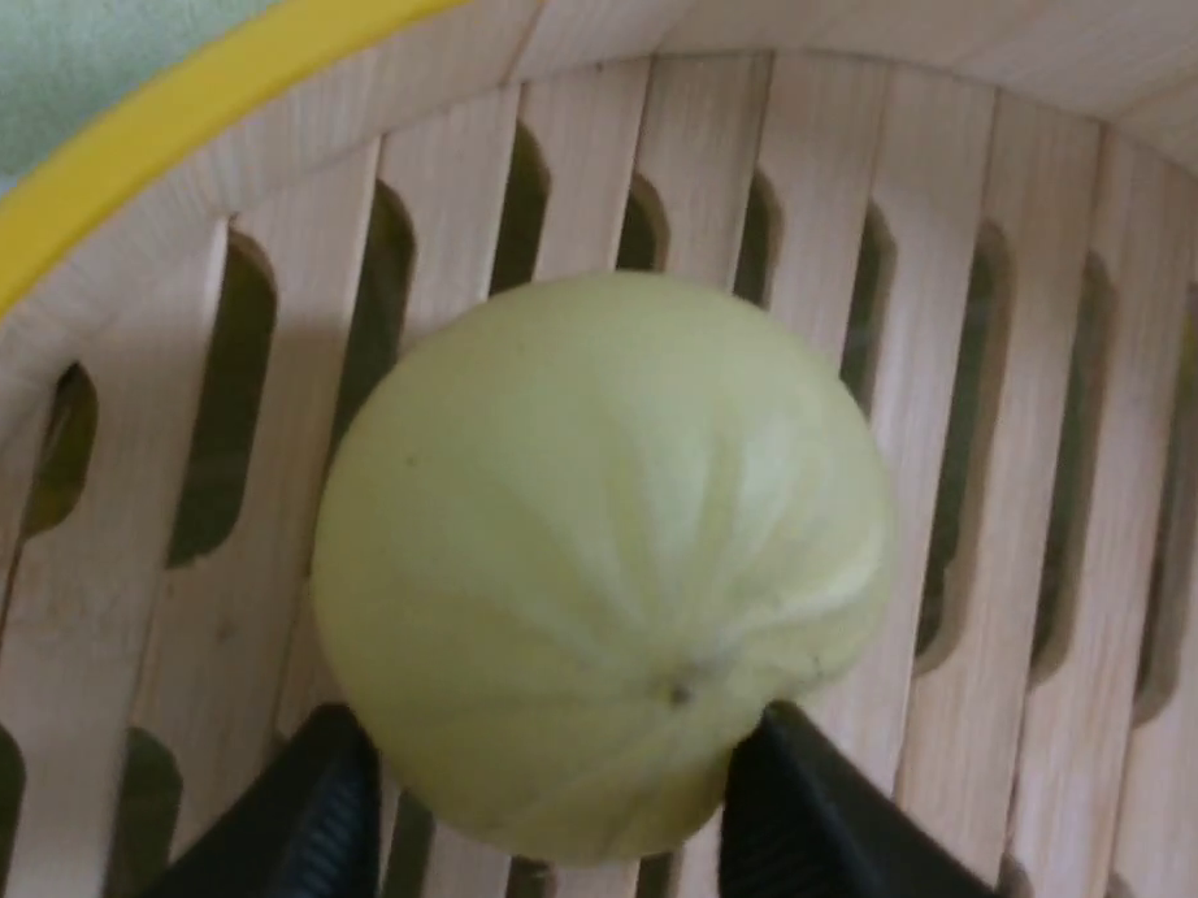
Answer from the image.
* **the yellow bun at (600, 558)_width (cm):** 5.5
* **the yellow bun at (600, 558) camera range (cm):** 9.9
